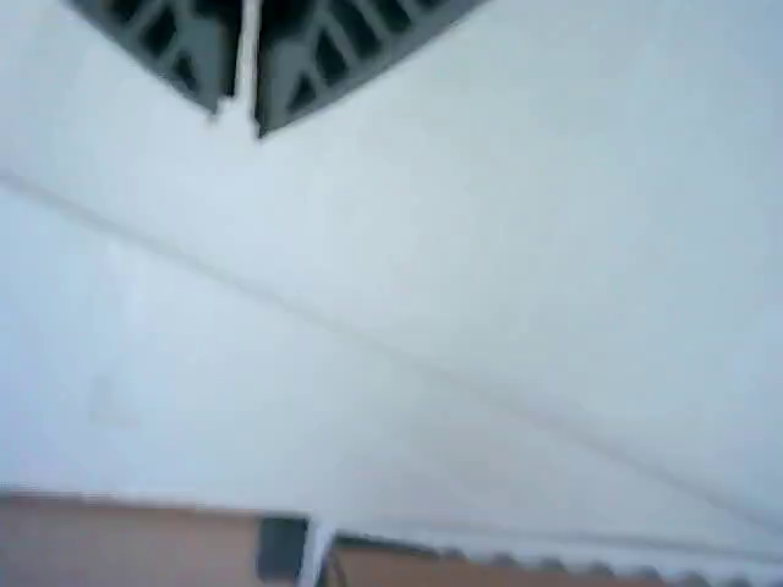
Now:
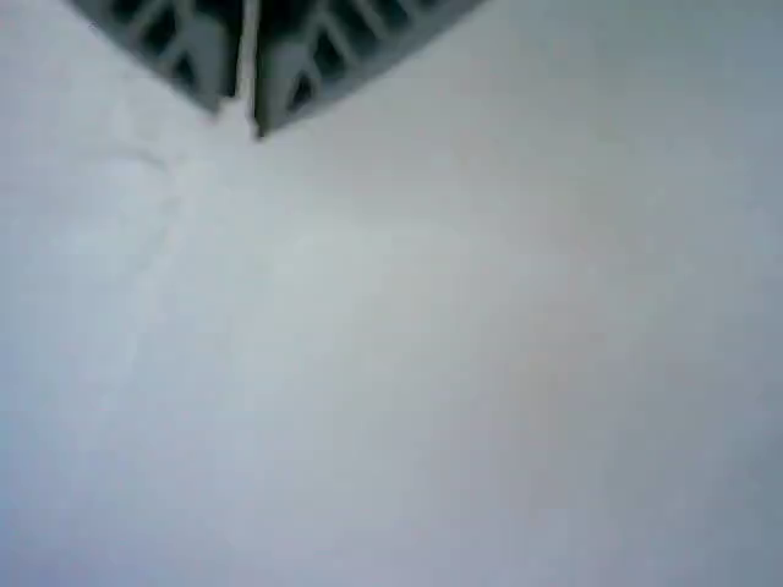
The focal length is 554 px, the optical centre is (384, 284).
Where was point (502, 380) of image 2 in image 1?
[525, 457]
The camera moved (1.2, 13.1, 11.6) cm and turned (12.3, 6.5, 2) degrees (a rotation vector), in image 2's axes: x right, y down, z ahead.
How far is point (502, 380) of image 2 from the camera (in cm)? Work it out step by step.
In image 1: (525, 457)
Lens distortion: small
Corrected for the turn = (525, 457) rotated by (-12.3, -6.5, -2) degrees = (478, 589)
Shift in y = 589 - 380 = 209 px
Pixels from centre = 589 - 284 = 305 px
Depth = (focal length * move down - pixels from centre * move ahead) / shift = (554 * 13.1 - 305 * 11.6) / 209 = (7257.4 - 3538) / 209 = 3719.4 / 209 = 17.8 cm
